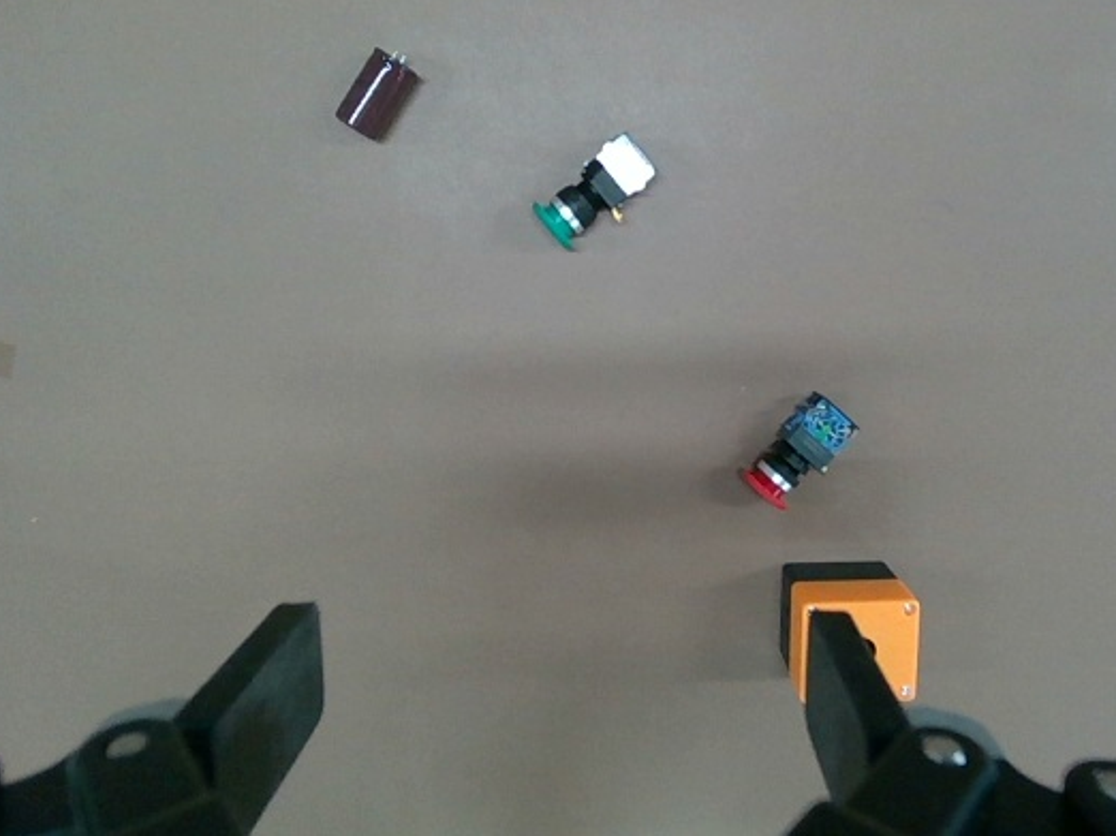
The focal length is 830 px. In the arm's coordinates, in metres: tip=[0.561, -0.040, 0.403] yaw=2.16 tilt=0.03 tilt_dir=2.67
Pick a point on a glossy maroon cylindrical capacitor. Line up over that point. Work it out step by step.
Glossy maroon cylindrical capacitor: pixel (385, 82)
Where the gripper would land: (589, 353)
Gap right in the image ≈ -0.123 m
Gap up in the image ≈ 0.177 m
Image right, in the arm's axes = (cos(yaw), sin(yaw)) = (cos(2.16), sin(2.16)) = (-0.556, 0.831)
Image up, in the arm's axes = (-sin(yaw), cos(yaw)) = (-0.831, -0.556)
Move = gap right · image right + gap up · image up = -0.123 · (-0.556, 0.831) + 0.177 · (-0.831, -0.556) = (-0.079, -0.201) m
New position = tip + move = (0.561, -0.040) + (-0.079, -0.201) = (0.482, -0.241) m
Length of the move = √((-0.079)² + (-0.201)²) = 0.216 m
Lined up already (within 0.02 m)? 0.216 ≥ 0.02, so no
